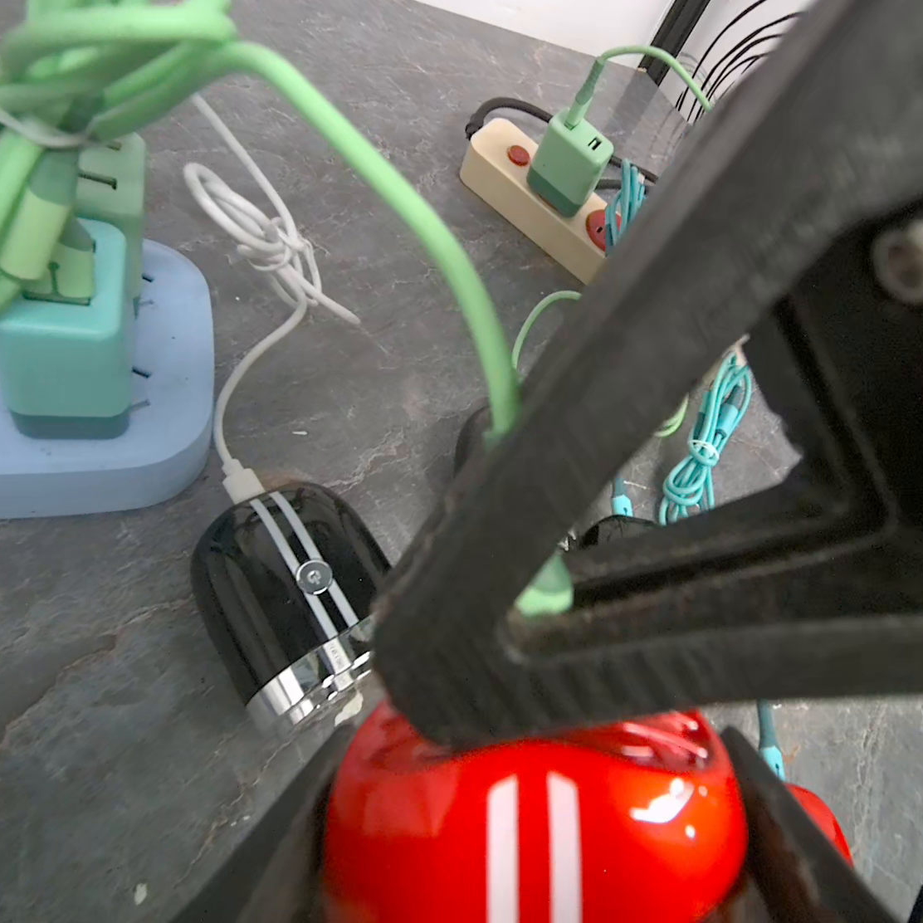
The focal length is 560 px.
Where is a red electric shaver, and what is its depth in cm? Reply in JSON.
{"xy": [527, 816], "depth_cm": 5.9}
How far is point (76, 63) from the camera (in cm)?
9.0
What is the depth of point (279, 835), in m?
0.062
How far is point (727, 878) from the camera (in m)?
0.062
